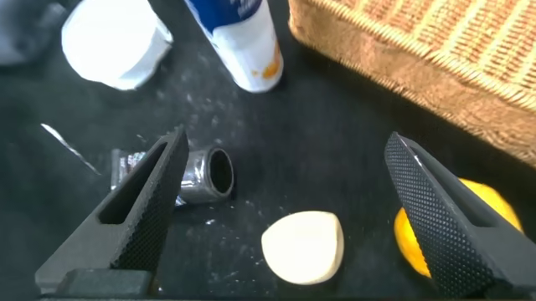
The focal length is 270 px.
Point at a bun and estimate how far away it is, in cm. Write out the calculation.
Location: (303, 245)
Opposite edges: (262, 247), (343, 247)
Size in the image = 343 - 262 = 81 px
Actual size: about 6.1 cm
Depth = focal length * actual size / size in the image = 270 * 6.1 / 81 = 20.3 cm
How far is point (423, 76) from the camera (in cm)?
20.1
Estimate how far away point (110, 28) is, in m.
0.272
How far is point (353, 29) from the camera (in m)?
0.199
